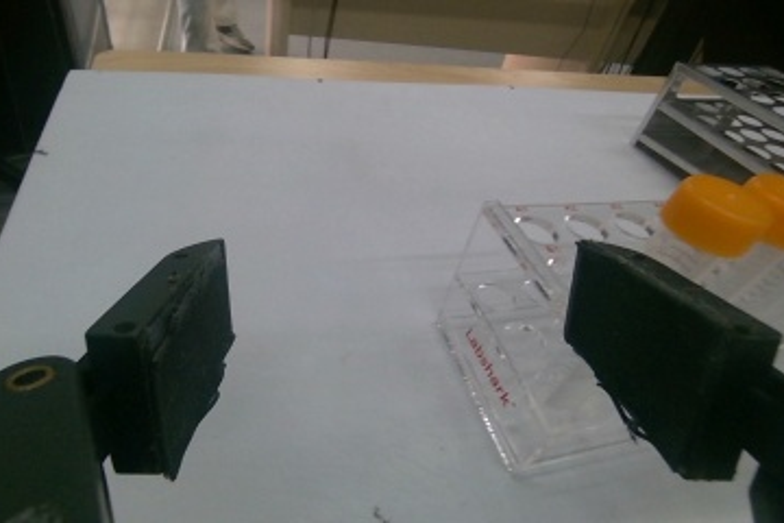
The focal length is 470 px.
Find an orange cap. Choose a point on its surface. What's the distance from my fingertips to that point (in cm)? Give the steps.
Where the fingertips would meet: pixel (392, 270), depth: about 11.2 cm
Orange cap: pixel (717, 216), depth: about 11.0 cm
Ahead = object depth - fingertip depth = 11.0 - 11.2 = -0.2 cm
Right of the fingertips: about 7.6 cm
Down from the fingertips: about -1.2 cm
Total distance = sqrt(ahead^2 + right^2 + down^2) = sqrt((-0.2)^2 + 7.6^2 + (-1.2)^2) = 7.7 cm
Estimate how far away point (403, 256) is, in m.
0.27
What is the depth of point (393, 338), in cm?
22.3
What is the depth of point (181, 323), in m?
0.07
